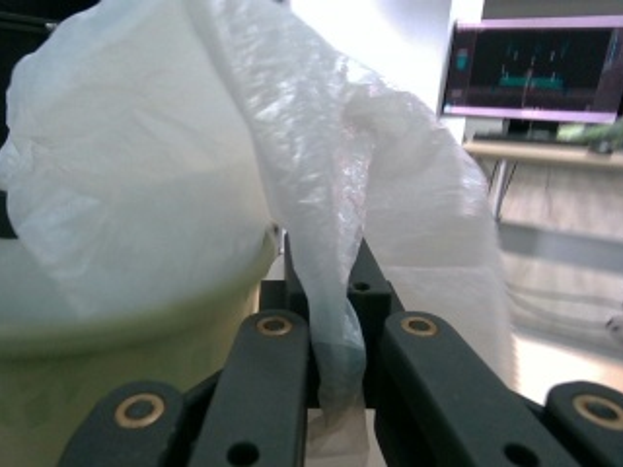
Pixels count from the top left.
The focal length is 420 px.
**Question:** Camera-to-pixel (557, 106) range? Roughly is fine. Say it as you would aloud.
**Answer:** five feet

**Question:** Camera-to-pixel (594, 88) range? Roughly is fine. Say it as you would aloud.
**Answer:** five feet

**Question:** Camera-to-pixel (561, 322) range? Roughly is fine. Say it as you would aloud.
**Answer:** six feet

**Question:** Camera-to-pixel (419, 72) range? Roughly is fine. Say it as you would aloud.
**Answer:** six feet

